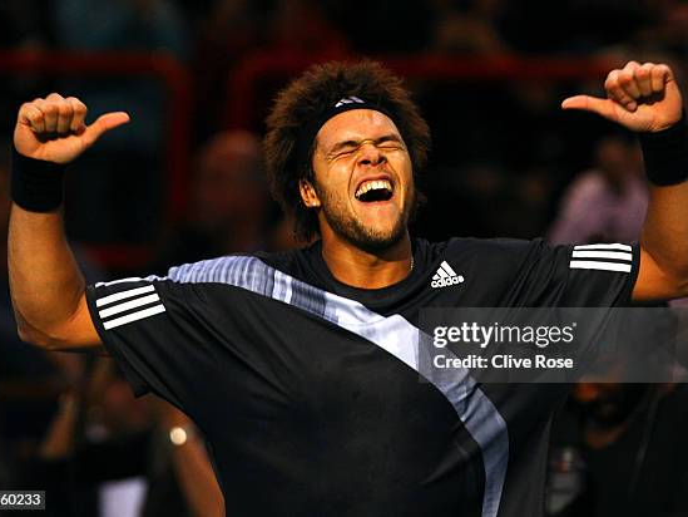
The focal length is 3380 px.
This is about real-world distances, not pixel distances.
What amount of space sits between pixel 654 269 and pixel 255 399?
3.60ft

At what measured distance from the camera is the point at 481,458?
8687mm

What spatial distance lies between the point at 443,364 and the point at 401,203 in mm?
528

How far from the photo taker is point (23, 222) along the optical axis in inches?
339

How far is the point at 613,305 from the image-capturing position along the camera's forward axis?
8.86 metres

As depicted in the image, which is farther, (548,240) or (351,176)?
(548,240)

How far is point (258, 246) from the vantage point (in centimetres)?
1477

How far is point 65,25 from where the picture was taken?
666 inches

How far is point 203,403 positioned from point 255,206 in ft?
20.2

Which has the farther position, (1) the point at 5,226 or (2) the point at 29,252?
(1) the point at 5,226

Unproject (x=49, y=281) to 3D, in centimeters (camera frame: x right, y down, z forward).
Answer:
(-75, 6, 860)

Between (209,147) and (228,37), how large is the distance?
169 centimetres

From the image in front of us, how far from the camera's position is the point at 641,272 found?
8.83 meters

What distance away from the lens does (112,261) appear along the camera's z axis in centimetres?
1602

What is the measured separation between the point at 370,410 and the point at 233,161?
21.3ft

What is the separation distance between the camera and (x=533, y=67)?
16.0 metres

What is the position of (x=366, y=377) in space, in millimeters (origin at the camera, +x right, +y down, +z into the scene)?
(57, 301, 8594)

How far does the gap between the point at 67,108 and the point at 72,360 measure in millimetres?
5700

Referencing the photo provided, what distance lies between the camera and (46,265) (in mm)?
8572

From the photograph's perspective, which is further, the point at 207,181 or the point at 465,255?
the point at 207,181

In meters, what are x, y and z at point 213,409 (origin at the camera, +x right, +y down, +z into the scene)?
(-0.34, 0.39, 8.76)
